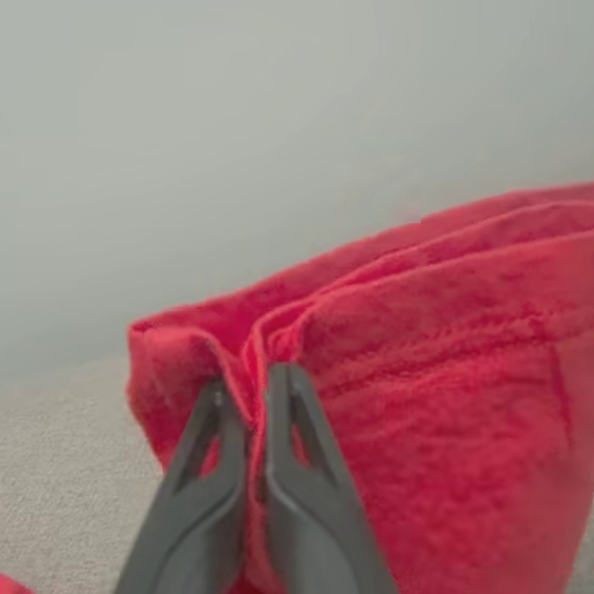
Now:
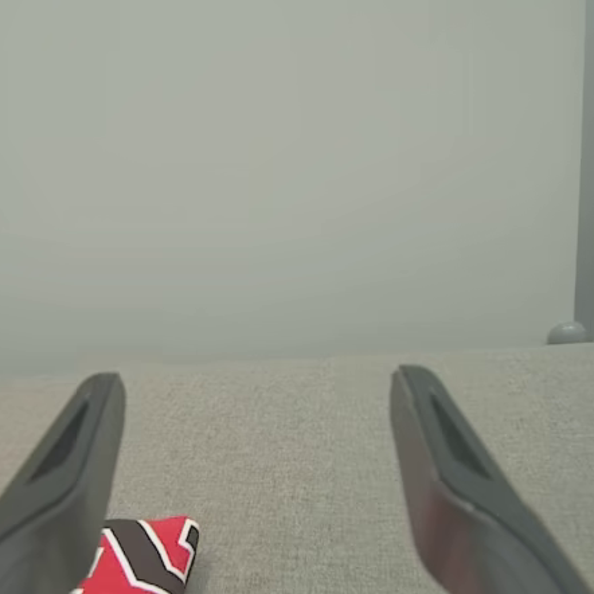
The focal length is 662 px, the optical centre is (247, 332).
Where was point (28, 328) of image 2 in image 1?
[97, 295]
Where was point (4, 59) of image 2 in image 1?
out of view
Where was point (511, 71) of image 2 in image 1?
out of view
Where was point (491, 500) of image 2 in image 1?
on the gripper
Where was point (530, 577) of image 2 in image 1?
on the gripper
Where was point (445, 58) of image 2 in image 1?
out of view
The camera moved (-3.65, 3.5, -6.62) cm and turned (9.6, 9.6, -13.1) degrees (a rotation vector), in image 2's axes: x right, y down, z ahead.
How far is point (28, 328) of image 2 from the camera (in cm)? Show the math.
Same point in image 1: (97, 295)
Lens distortion: small
Corrected for the turn = (97, 295) rotated by (-9.6, -9.6, 13.1) degrees = (-24, 358)
Parallax in x = -24 - 28 = -52 px
Pixels from centre = -24 - 247 = -271 px
Depth = (focal length * move right - pixels from centre * move ahead) / parallax = (662 * (-3.65) - (-271) * (-6.62)) / (-52) = (-2416.3 - 1794.02) / (-52) = -4210.32 / (-52) = 81.0 cm
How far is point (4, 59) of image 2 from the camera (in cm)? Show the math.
Same point in image 1: out of view, so can't triangulate
Depth by eye ~ 67.1 cm
